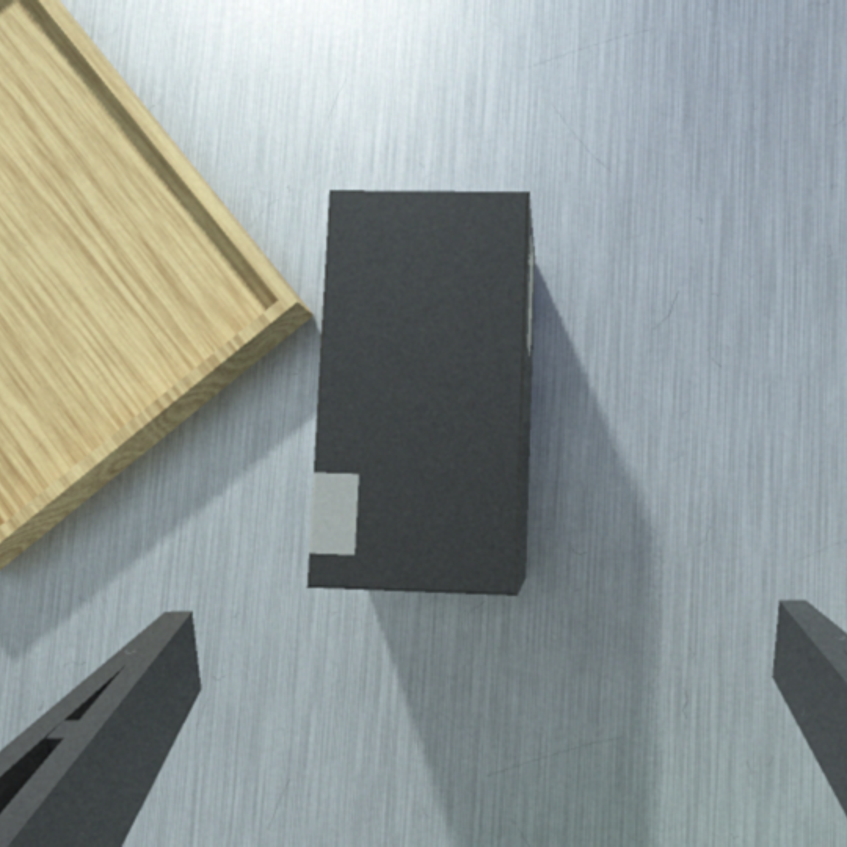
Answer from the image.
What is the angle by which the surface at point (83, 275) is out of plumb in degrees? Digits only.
90

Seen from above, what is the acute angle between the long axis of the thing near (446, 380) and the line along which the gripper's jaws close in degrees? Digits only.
87

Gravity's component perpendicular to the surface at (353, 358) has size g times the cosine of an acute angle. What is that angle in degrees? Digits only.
0

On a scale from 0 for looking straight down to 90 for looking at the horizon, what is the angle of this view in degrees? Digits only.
11

